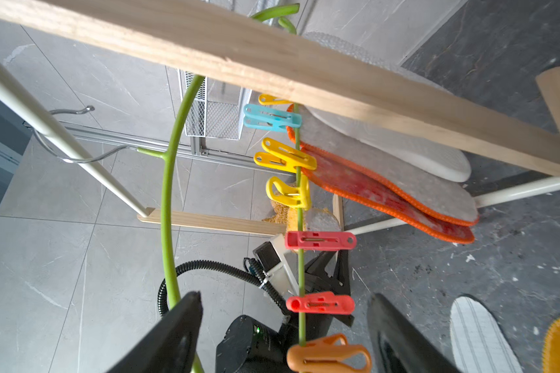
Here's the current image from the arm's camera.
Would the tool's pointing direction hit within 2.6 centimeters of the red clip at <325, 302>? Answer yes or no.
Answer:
No
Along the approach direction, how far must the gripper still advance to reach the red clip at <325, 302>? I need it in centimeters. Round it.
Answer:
Approx. 4 centimeters.
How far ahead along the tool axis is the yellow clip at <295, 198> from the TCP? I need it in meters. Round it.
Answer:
About 0.10 meters.
